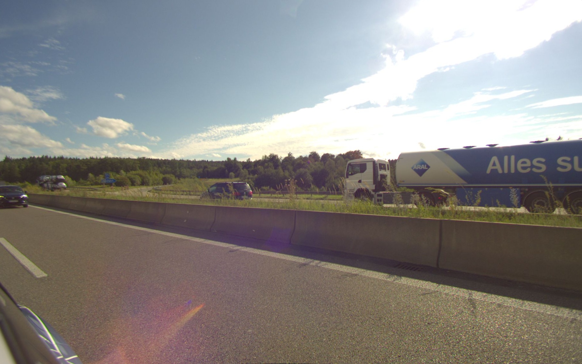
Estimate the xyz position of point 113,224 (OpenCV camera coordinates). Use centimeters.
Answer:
(-703, 174, 1230)

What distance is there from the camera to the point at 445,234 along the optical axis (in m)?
5.50

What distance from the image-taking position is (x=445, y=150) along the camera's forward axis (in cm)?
1612

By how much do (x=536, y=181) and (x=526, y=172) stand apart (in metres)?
0.52

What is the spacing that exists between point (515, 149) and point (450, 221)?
1153cm

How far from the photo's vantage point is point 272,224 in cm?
835

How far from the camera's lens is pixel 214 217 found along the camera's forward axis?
1019cm

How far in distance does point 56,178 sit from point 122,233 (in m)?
81.0

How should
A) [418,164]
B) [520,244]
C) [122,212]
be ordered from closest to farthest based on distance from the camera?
[520,244] < [122,212] < [418,164]

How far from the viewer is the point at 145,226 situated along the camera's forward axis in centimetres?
1183

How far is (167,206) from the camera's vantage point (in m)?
12.4

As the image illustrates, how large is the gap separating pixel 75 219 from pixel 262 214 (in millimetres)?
11237

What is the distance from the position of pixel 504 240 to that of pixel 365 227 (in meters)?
2.43

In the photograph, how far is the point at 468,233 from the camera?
5.27 m

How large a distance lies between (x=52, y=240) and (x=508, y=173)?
17803 mm

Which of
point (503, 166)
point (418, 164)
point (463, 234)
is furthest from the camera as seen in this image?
point (418, 164)

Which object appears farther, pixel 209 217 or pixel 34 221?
pixel 34 221

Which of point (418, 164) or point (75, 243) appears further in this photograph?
point (418, 164)

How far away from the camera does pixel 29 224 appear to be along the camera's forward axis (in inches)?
495

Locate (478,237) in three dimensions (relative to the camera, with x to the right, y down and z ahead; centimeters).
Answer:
(328, 94, 517)

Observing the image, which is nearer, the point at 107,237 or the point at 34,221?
the point at 107,237

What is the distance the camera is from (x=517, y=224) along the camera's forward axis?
4834 mm

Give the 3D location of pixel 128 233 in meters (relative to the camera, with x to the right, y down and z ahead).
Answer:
(-5.25, 1.68, 10.06)
